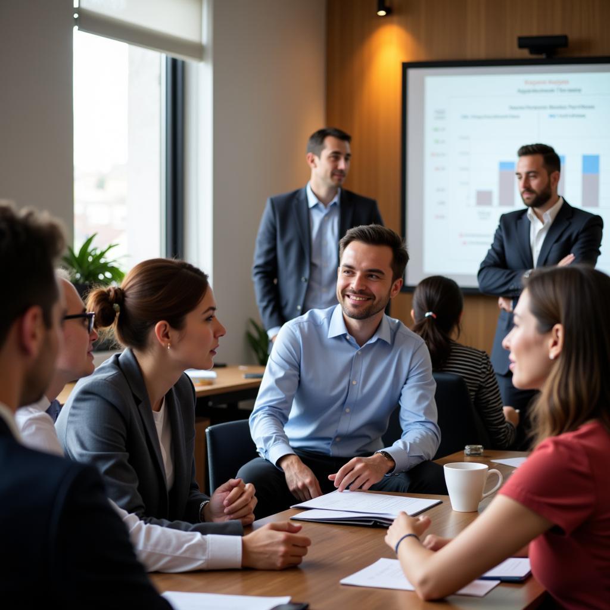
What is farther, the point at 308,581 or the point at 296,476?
the point at 296,476

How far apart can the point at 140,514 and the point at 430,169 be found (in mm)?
4850

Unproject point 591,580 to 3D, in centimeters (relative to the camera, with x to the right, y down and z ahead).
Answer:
(47, 45, 140)

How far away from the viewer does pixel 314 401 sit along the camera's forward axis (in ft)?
9.61

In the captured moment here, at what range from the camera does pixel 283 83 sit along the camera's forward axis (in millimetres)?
6191

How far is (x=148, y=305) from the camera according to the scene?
2113 mm

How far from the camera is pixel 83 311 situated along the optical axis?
2.05m

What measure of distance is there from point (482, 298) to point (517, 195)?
0.79m

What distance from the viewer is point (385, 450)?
8.23 ft

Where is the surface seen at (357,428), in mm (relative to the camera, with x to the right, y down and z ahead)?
(177, 419, 2904)

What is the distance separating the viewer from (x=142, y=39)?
495 centimetres

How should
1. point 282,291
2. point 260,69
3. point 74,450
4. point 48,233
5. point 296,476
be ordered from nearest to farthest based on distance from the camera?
point 48,233
point 74,450
point 296,476
point 282,291
point 260,69

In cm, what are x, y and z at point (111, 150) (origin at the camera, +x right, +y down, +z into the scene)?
(-114, -91, 504)

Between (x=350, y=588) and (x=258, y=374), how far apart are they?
10.1ft

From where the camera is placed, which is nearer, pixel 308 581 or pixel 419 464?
pixel 308 581

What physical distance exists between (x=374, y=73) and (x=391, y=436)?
13.0 ft

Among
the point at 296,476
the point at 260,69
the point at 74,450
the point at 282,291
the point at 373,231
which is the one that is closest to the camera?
the point at 74,450

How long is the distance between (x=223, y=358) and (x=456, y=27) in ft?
9.72

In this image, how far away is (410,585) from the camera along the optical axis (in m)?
1.46

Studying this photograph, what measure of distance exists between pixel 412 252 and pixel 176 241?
1.78 meters

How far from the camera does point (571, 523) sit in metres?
1.35

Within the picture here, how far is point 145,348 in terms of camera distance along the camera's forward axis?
2.12m

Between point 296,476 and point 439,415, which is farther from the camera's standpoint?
point 439,415
